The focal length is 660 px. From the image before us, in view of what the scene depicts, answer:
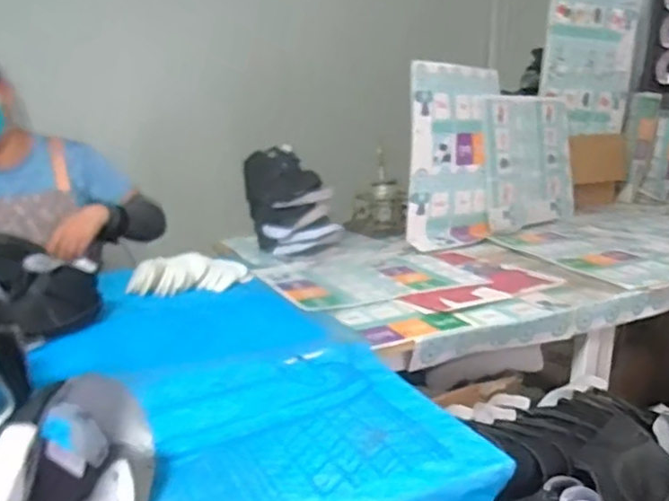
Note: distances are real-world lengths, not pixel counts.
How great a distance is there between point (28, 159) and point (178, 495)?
1.41m

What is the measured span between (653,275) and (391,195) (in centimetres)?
82.7

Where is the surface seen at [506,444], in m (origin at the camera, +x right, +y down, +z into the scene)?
(0.304, 0.343, 1.103)

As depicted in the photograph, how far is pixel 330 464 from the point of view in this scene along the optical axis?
77.7 centimetres

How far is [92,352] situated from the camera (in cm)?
119.2

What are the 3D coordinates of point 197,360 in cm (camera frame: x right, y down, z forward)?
(-23.4, 19.5, 114.6)

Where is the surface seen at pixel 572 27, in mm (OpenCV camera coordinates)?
(785, -716, 2210)

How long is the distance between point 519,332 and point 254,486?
0.74m

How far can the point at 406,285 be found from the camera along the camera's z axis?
1.50 metres

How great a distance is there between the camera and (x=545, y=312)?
1.32 metres

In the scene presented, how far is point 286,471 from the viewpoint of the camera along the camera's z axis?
0.77 m

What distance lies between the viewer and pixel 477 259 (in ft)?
5.76

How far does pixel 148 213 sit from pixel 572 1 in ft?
5.11

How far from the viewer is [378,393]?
37.85 inches

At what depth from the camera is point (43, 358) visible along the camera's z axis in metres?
1.17

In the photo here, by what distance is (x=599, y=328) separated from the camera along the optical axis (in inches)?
54.73

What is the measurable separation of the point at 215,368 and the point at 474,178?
1.11 metres
